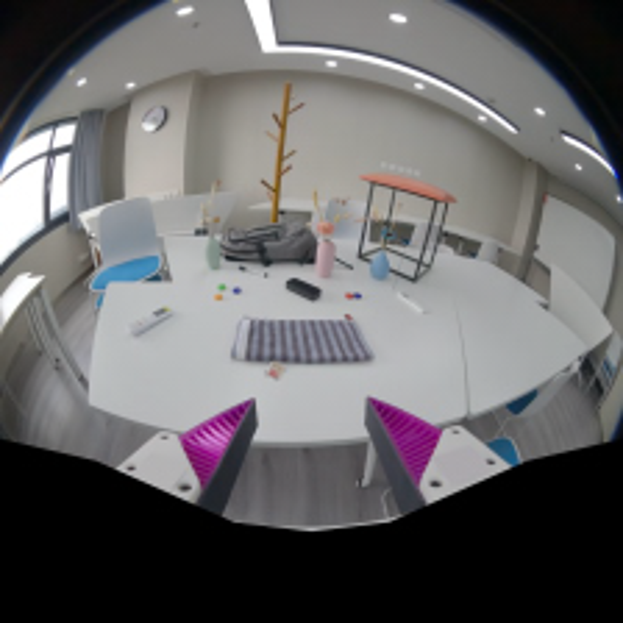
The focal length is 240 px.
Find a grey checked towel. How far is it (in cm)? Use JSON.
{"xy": [301, 340], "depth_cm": 65.2}
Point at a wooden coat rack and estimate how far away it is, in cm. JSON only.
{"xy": [282, 140], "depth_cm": 126.3}
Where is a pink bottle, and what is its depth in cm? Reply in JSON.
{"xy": [324, 254], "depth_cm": 96.4}
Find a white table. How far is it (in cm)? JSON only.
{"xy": [168, 376], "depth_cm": 48.9}
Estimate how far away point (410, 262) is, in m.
1.330
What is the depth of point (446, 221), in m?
3.086
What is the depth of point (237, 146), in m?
2.350
